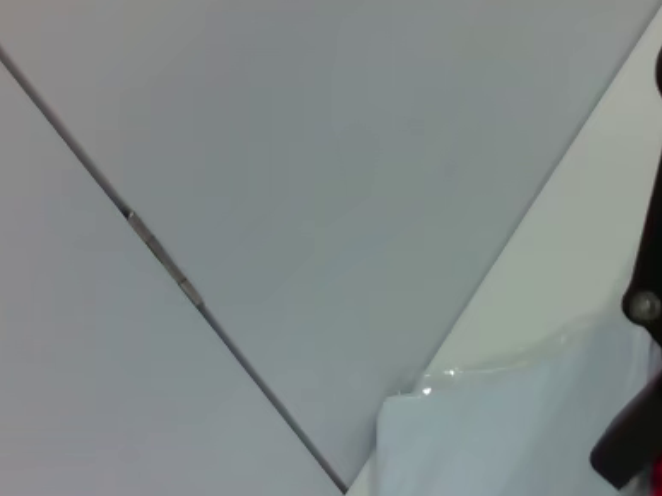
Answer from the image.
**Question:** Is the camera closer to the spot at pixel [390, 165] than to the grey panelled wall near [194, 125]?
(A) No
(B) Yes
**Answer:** (A)

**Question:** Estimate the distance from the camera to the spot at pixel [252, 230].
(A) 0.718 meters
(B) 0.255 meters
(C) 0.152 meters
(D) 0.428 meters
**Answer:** (D)

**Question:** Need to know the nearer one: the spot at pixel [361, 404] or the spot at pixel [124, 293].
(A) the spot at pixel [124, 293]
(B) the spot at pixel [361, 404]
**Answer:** (A)

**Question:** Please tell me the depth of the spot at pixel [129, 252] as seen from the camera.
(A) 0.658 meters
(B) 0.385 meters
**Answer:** (B)

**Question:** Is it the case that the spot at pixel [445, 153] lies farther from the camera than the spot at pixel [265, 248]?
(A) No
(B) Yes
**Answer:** (B)

